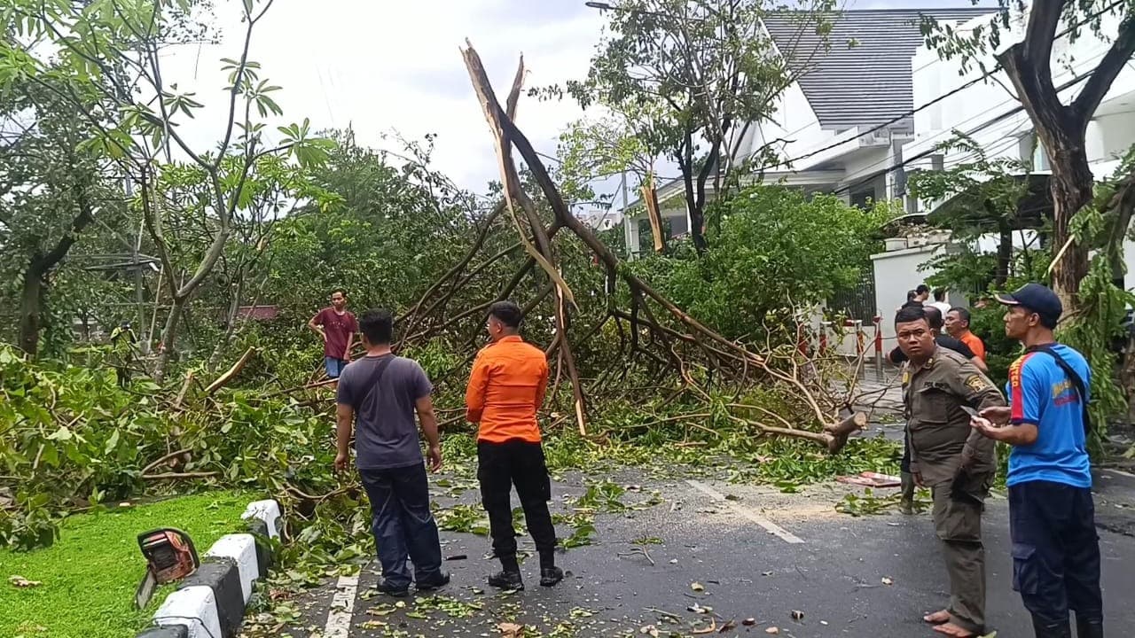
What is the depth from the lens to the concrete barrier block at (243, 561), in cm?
514.1
